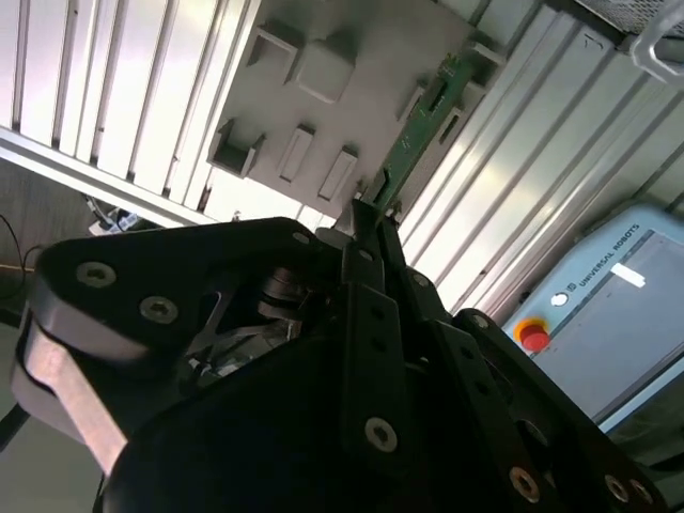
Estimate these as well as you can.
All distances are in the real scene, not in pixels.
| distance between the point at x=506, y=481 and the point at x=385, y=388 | 2.3 centimetres |
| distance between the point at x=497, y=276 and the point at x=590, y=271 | 9.5 centimetres |
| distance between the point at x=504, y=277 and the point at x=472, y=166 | 14.5 centimetres |
